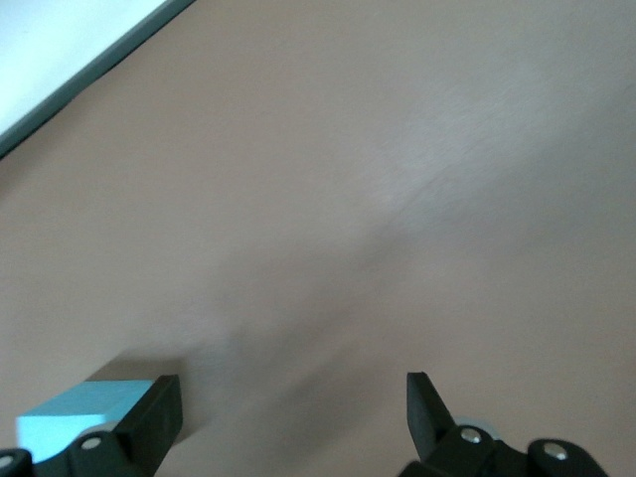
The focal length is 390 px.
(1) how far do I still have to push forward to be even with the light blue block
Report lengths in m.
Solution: about 0.094 m
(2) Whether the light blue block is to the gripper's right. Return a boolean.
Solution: false
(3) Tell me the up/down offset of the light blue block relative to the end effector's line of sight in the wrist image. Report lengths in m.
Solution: down 0.064 m
